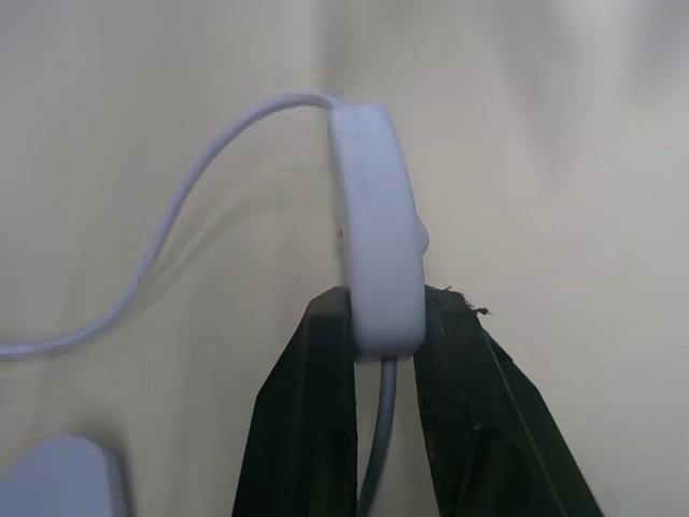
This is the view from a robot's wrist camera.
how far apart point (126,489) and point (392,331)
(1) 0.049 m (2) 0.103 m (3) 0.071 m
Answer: 2
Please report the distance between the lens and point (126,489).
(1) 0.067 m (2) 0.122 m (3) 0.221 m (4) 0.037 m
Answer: 2
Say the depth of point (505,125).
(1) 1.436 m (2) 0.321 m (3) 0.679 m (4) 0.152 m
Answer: 4
